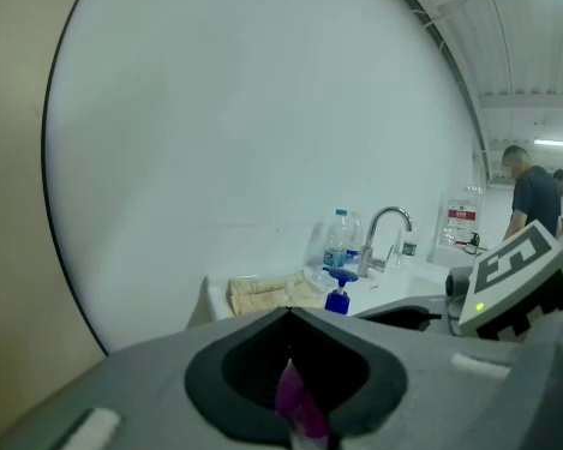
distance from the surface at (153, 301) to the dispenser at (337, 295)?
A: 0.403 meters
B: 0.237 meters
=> A
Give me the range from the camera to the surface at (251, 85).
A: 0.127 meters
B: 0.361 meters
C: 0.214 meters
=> B
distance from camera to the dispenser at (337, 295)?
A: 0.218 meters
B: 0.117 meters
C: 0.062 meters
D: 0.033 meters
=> A
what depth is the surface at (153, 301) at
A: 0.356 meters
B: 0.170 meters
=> A
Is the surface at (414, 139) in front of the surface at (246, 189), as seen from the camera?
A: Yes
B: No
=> B
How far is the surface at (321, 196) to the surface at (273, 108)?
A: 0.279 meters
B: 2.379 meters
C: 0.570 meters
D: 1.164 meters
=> A
